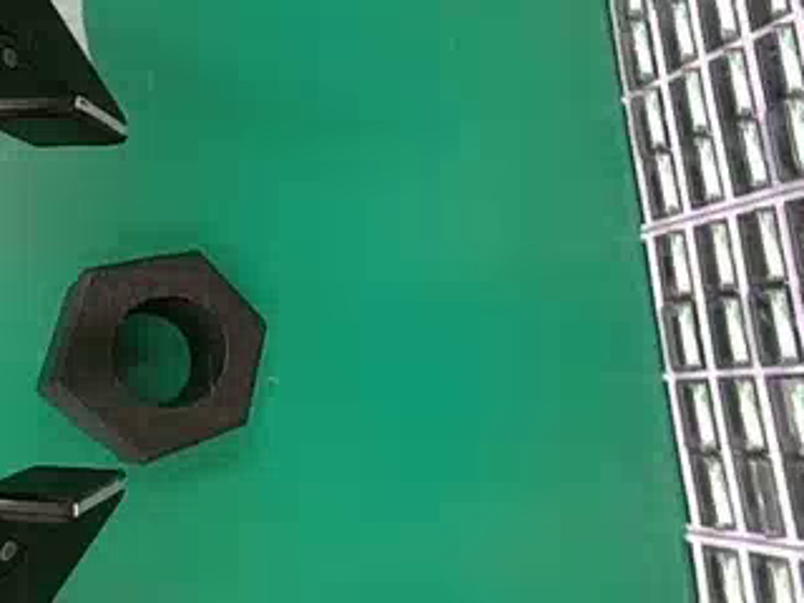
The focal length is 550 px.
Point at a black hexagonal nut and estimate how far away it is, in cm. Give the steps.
Pixel: (174, 287)
Endpoints: (132, 461), (172, 257)
Size in the image = sqrt((172 - 132)^2 + (461 - 257)^2) = 208 px
Actual size: about 8.9 cm
Distance = focal length * actual size / size in the image = 550 * 8.9 / 208 = 23.5 cm
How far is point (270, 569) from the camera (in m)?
0.301
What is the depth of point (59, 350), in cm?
21.4
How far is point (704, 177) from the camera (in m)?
0.566
